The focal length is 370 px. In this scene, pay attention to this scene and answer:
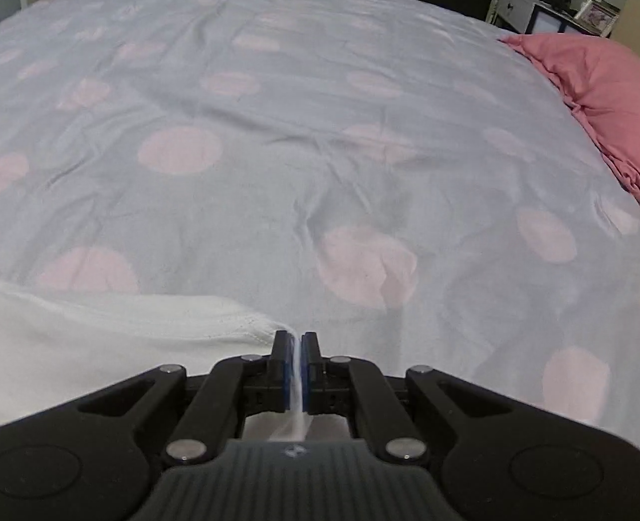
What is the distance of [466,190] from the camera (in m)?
0.29

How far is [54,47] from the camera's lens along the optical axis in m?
0.40

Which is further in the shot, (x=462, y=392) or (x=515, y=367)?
(x=515, y=367)

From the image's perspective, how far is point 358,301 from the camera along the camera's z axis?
205mm

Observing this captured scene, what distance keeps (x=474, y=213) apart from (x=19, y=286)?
312 mm

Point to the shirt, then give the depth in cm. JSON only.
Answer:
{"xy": [54, 355], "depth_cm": 13.7}

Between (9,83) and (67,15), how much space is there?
0.37m

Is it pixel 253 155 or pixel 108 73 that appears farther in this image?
pixel 108 73

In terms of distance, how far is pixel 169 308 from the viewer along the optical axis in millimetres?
162

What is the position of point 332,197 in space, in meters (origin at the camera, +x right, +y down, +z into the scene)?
(0.009, -0.044, 0.255)

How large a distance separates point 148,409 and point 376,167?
255 millimetres

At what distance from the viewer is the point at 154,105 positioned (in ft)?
0.99

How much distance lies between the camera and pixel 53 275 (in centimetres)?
17.8

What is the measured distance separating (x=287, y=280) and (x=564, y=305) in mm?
198

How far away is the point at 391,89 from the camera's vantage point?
0.39 meters

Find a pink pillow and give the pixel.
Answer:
(618, 115)

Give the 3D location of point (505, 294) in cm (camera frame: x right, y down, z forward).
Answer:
(12.3, 2.3, 22.4)

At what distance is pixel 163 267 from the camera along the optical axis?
7.76 inches

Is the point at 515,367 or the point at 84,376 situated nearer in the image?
the point at 84,376
